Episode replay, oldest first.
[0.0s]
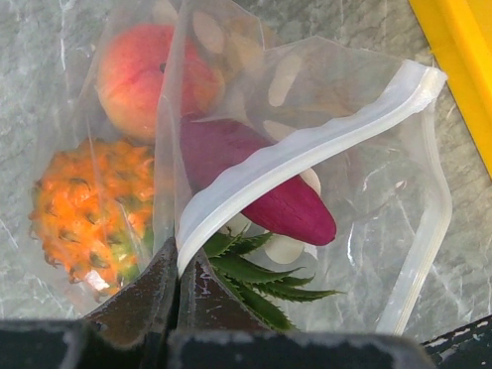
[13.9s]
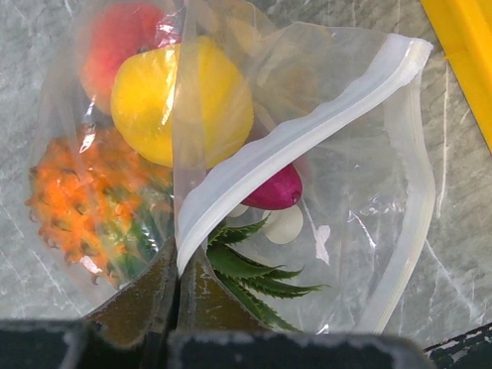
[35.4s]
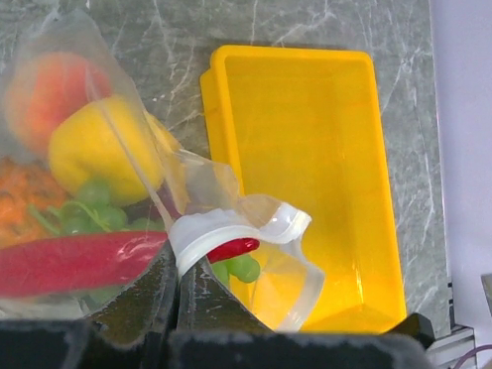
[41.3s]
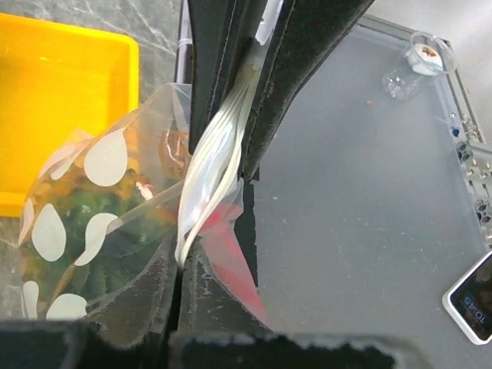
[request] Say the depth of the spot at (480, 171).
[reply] Around 31 inches.
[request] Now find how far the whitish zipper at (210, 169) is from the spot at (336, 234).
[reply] They're about 19 inches apart.
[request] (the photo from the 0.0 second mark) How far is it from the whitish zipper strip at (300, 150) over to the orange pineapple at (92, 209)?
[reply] 6 inches
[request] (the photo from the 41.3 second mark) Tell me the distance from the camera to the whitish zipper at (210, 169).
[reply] 5 inches.
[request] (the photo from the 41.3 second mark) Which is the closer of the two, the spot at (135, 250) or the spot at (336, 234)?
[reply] The spot at (135, 250) is closest.
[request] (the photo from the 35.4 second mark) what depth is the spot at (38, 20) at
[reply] That's 16 inches.
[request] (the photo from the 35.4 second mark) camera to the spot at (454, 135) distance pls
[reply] It's roughly 32 inches from the lens.
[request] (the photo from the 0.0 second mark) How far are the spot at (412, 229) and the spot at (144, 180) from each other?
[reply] 9 inches or so.
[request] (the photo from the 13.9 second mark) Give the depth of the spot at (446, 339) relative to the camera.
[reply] That's 15 inches.
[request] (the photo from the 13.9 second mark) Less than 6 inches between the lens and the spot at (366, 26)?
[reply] no
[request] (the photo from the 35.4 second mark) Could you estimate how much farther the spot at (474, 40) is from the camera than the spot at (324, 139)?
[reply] By about 7 inches.
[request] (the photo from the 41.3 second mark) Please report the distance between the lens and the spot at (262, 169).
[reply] The spot at (262, 169) sits about 23 inches away.
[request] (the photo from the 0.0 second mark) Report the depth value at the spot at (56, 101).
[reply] Approximately 13 inches.
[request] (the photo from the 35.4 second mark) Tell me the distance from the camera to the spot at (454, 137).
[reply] Roughly 32 inches.
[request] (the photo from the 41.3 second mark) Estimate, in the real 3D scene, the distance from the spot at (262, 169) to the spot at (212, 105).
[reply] It comes to 19 inches.
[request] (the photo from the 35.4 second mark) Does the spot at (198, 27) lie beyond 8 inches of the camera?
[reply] yes
